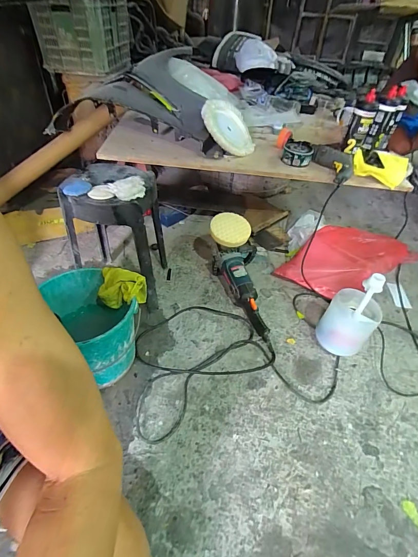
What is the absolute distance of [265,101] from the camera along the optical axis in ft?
5.29

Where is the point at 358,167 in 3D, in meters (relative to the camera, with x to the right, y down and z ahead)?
(0.575, -0.427, 1.159)

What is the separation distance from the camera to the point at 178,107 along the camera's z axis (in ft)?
3.95

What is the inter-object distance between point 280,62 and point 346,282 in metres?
1.76

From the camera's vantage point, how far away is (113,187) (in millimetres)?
847

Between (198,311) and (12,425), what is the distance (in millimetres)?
873

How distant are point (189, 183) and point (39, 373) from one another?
1.69m

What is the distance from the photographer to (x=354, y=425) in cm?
83.6

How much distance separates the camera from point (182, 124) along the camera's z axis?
1154mm

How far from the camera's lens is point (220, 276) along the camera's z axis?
1.24 meters

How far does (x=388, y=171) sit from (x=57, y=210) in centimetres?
139.0

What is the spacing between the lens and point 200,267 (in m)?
1.28

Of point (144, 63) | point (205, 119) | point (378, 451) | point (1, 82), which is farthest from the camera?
point (144, 63)

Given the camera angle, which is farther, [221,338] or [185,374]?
[221,338]

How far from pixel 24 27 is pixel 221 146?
1.22 meters

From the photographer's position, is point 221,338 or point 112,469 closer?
point 112,469

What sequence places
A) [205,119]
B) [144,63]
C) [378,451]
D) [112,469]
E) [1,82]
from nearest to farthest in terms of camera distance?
[112,469] < [378,451] < [205,119] < [1,82] < [144,63]

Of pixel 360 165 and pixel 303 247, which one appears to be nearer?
pixel 360 165

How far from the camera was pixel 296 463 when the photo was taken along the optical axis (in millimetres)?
758

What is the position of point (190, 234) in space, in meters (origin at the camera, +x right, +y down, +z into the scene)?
(-0.091, -0.213, 1.462)

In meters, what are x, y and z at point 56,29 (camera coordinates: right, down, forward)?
(-0.715, -1.171, 1.416)

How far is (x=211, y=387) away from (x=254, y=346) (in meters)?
0.20

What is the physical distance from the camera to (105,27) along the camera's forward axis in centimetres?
149.0
